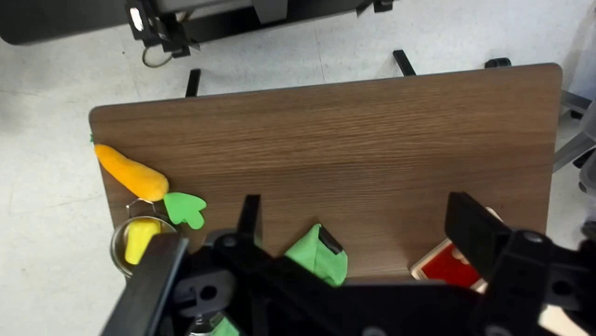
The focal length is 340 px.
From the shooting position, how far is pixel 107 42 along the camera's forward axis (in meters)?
1.17

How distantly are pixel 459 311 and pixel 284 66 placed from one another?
3.772ft

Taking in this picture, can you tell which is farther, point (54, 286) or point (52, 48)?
point (54, 286)

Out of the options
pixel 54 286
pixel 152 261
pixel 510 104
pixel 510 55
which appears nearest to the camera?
pixel 152 261

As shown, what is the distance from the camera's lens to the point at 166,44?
0.40m

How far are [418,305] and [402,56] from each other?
1.15 m

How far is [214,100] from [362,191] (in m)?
0.24

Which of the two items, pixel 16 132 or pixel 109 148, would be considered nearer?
pixel 109 148

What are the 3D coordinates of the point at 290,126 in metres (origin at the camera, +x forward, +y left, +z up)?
(0.477, 0.012, 0.060)

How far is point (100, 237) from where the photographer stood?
4.404 feet

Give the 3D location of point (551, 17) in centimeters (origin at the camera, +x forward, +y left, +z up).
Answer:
(111.8, -82.3, 49.7)

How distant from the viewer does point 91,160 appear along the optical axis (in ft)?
4.14

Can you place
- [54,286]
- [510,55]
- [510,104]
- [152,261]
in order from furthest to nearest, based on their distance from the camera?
1. [54,286]
2. [510,55]
3. [510,104]
4. [152,261]

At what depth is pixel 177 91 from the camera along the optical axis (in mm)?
1203

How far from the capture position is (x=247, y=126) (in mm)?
475

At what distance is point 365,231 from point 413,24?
2.910 ft

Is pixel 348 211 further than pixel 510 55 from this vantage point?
No

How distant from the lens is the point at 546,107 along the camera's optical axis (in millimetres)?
467

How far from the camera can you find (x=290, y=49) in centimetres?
115.0

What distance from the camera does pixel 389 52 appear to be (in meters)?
1.15

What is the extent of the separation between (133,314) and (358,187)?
42.9cm

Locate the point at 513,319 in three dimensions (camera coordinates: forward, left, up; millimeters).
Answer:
(72, -45, -32)

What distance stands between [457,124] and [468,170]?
0.07 m
